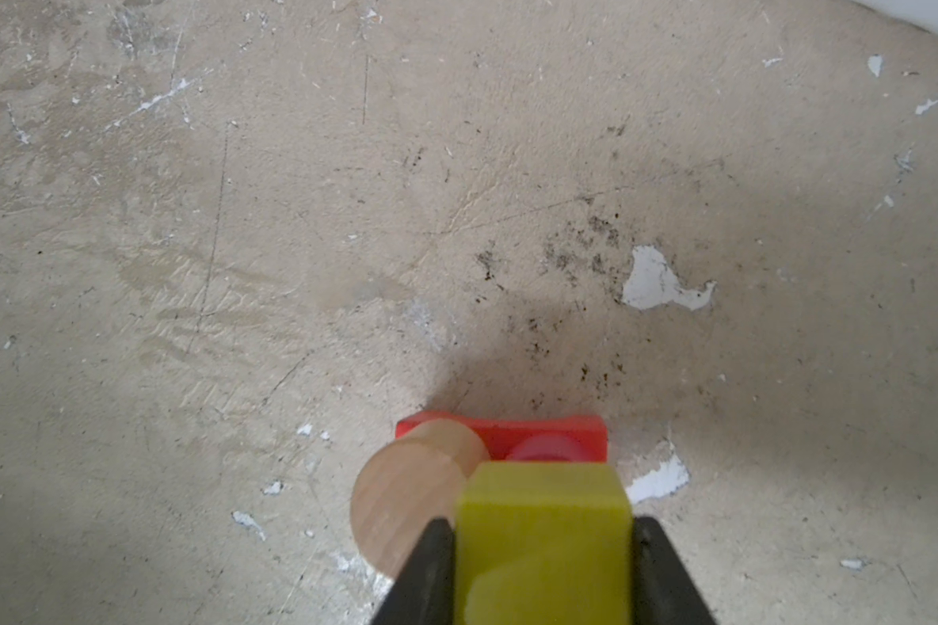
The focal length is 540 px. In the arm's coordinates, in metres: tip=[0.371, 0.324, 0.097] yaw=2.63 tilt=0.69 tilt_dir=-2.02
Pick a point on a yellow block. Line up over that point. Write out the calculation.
Yellow block: pixel (539, 605)
Where the gripper would land: (531, 551)
Offset right in the picture ≈ 0.001 m
Offset up in the picture ≈ -0.004 m
Picture right, in the arm's axes = (cos(yaw), sin(yaw)) = (cos(2.63), sin(2.63)) = (-0.872, 0.490)
Picture up, in the arm's axes = (-sin(yaw), cos(yaw)) = (-0.490, -0.872)
Move = offset right × picture right + offset up × picture up = 0.001 × (-0.872, 0.490) + (-0.004) × (-0.490, -0.872) = (0.001, 0.004) m
Goal = tip + move = (0.371, 0.324) + (0.001, 0.004) = (0.372, 0.328) m
Length of the move = √(0.001² + 0.004²) = 0.004 m
Lined up before moving (within 0.02 m)? 0.004 < 0.02, so yes
